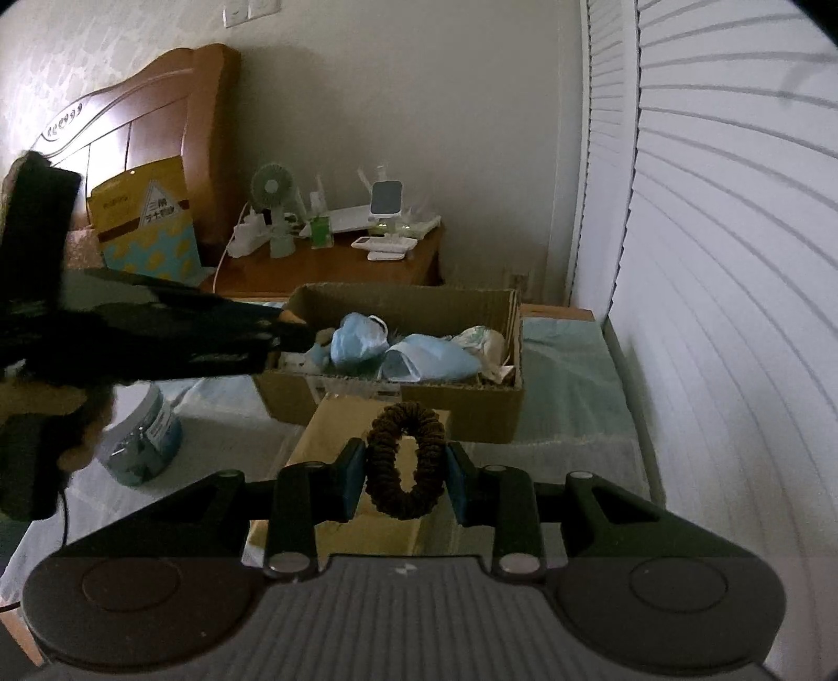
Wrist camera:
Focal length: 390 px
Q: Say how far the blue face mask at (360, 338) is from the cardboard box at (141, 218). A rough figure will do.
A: I'd say 74 cm.
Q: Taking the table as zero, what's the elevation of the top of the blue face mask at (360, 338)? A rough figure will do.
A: It reaches 6 cm.
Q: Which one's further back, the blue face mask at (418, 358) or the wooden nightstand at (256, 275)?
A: The wooden nightstand is further away.
